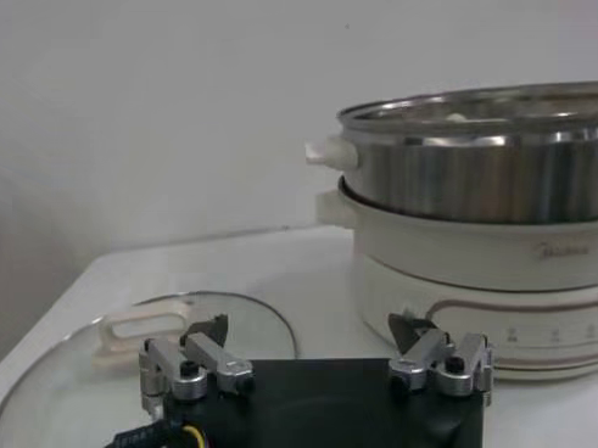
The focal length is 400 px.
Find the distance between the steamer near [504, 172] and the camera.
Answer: 278 millimetres.
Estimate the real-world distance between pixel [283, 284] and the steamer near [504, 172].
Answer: 334 millimetres.
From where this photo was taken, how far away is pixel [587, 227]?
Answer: 278 millimetres.
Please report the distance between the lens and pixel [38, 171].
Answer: 666 millimetres.
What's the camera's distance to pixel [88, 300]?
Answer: 557 millimetres.
